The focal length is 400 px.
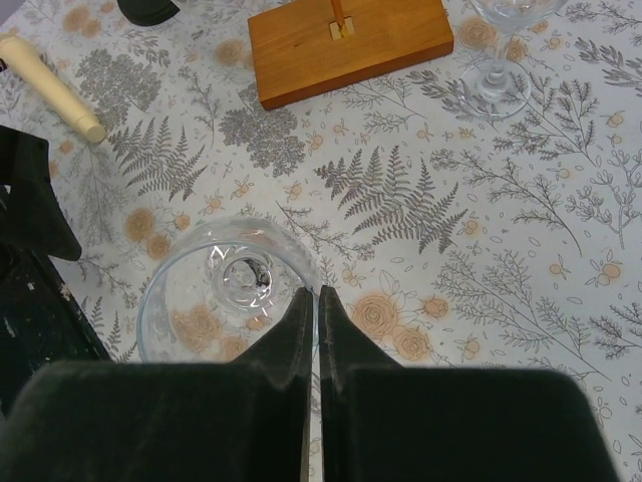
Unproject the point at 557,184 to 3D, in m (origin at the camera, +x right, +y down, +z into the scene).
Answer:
(0.214, -0.055, 0.354)

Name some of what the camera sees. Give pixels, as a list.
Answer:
- wine glass [231,286]

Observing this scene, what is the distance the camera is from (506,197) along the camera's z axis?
0.36 metres

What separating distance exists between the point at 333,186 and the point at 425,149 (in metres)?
0.10

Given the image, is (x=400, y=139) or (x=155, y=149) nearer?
(x=400, y=139)

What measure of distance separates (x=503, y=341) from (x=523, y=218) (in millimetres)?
112

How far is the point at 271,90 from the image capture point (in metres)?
0.43

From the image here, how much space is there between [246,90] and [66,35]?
328 millimetres

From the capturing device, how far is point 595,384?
0.31 meters

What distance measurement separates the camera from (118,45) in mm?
538

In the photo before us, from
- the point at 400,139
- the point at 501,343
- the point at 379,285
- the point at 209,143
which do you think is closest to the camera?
the point at 501,343

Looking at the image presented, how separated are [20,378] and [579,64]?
67.8 cm

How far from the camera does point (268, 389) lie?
41 mm

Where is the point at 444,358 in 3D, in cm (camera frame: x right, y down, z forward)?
(10.7, 9.8, 34.0)

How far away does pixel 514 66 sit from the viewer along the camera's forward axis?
0.39m

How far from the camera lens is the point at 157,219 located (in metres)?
0.45

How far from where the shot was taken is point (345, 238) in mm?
391

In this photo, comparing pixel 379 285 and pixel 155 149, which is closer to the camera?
pixel 379 285
